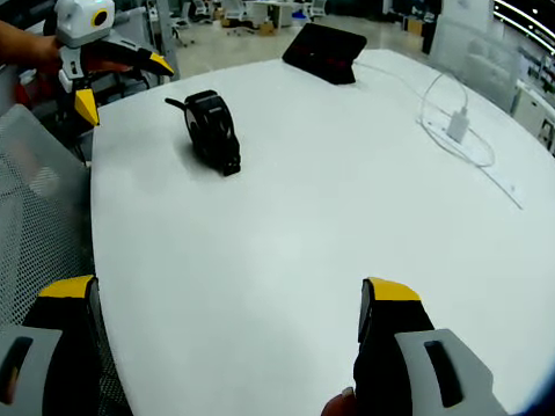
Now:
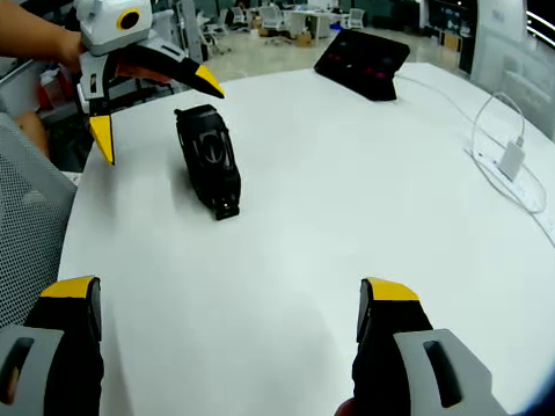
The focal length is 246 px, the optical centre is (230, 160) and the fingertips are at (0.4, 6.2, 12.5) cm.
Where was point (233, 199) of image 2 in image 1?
[235, 160]
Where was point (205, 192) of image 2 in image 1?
[213, 156]
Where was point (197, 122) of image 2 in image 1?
[205, 102]
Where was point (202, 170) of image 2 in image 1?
[210, 139]
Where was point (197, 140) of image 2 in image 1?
[207, 115]
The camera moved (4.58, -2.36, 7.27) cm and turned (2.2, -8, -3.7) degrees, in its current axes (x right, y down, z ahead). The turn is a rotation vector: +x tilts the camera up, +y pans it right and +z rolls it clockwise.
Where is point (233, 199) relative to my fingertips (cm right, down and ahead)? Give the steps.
Match in image 1: (235, 160)
Lens distortion: small
Corrected for the turn = (235, 160) rotated by (-2.2, 8, 3.7) degrees = (269, 171)
Parallax in x = 269 - 233 = 36 px
Pixels from centre = 269 - 230 = 39 px
Depth = (focal length * move right - pixels from centre * move ahead) / parallax = (246 * 4.58 - 39 * 7.27) / 36 = (1126.68 - 283.53) / 36 = 843.15 / 36 = 23.4 cm
Right of the camera = (x - centre x) * depth / focal length = (233 - 230) * 23.4 / 246 = 0.3 cm
Down from the camera = (y - centre y) * depth / focal length = (199 - 160) * 23.4 / 246 = 3.7 cm
Offset = (right, down, depth) - fingertips = (0.3, 3.7, 23.4) - (0.4, 6.2, 12.5) = (-0.1, -2.5, 10.9) cm
Would the fingertips close on that exact spot? no
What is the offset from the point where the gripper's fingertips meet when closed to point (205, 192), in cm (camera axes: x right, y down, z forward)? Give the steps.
Match in image 1: (213, 156)
Lens distortion: small
Corrected for the turn = (213, 156) rotated by (-2.2, 8, 3.7) degrees = (247, 165)
Parallax in x = 247 - 205 = 42 px
Pixels from centre = 247 - 230 = 17 px
Depth = (focal length * move right - pixels from centre * move ahead) / parallax = (246 * 4.58 - 17 * 7.27) / 42 = (1126.68 - 123.59) / 42 = 1003.09 / 42 = 23.9 cm
Right of the camera = (x - centre x) * depth / focal length = (205 - 230) * 23.9 / 246 = -2.4 cm
Down from the camera = (y - centre y) * depth / focal length = (192 - 160) * 23.9 / 246 = 3.1 cm
Offset = (right, down, depth) - fingertips = (-2.4, 3.1, 23.9) - (0.4, 6.2, 12.5) = (-2.8, -3.1, 11.4) cm
Would the fingertips close on that exact spot? no
